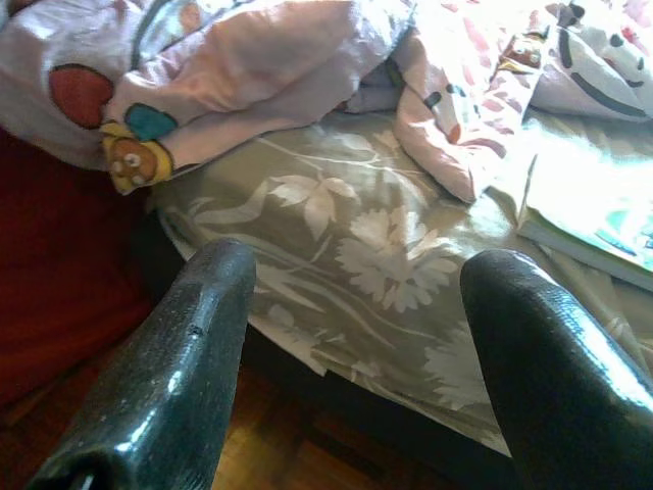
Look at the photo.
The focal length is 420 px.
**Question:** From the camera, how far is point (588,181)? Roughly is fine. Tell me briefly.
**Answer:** 409 mm or so.

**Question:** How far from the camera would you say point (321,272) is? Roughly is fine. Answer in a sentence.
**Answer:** It's about 415 mm away.

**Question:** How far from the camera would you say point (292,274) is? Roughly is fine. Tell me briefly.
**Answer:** Looks like 438 mm.

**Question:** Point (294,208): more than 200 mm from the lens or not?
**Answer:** yep

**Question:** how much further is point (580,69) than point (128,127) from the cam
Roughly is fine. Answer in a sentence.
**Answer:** Point (580,69) is farther by 88 mm.

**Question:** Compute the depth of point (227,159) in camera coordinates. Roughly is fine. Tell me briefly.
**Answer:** Somewhere near 409 mm.

